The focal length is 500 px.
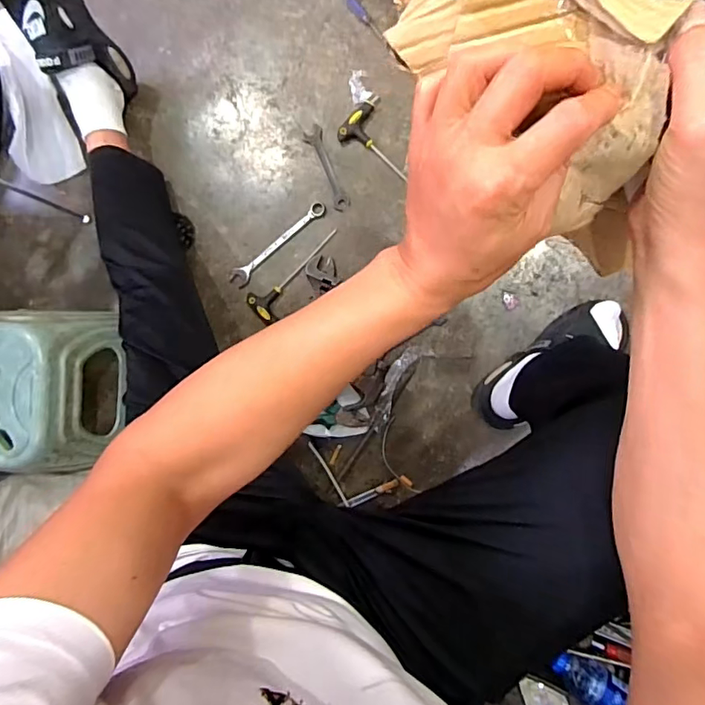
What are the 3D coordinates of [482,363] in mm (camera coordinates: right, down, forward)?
(225, 19, 868)

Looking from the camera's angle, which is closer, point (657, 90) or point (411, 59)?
point (657, 90)

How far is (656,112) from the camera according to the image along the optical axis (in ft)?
0.840

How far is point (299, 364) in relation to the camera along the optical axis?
32.5cm

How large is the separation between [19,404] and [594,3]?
806 mm

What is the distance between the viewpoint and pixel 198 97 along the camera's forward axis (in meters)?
0.927

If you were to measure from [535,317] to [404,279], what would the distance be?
0.621 m

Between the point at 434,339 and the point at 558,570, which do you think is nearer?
the point at 558,570

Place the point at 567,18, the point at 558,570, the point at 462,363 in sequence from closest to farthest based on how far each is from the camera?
1. the point at 567,18
2. the point at 558,570
3. the point at 462,363

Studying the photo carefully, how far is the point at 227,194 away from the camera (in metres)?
0.916

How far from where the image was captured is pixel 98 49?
0.827m

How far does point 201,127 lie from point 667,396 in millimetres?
898

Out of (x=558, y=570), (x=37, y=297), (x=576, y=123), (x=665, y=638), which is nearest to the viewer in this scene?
(x=576, y=123)

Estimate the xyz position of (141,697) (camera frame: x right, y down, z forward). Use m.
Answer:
(-0.107, 0.176, 0.255)

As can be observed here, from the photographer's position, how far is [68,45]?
793mm

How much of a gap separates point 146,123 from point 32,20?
219 millimetres

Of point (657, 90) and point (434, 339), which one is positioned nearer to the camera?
point (657, 90)

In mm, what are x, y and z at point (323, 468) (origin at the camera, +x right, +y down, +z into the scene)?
(-51, 207, 894)

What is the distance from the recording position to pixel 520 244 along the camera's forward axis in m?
0.282

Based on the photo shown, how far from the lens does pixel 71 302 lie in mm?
952

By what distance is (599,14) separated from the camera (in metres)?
0.255

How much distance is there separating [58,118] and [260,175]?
411 millimetres

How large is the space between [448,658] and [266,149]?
83.5 cm
